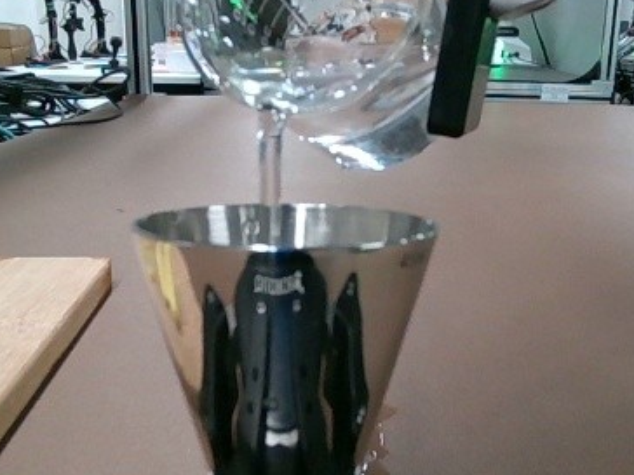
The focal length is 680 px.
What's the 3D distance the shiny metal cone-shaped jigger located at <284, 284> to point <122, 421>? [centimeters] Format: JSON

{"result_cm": 19.5}

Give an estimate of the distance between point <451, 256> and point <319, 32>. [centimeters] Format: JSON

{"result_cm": 30.6}

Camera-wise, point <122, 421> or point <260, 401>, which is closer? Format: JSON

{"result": "point <260, 401>"}

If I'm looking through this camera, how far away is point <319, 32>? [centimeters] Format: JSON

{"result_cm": 17.4}

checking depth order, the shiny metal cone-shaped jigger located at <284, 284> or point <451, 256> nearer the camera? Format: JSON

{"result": "shiny metal cone-shaped jigger located at <284, 284>"}

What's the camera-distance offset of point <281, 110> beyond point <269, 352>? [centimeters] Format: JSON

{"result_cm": 8.0}

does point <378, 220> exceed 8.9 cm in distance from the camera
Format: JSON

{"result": true}

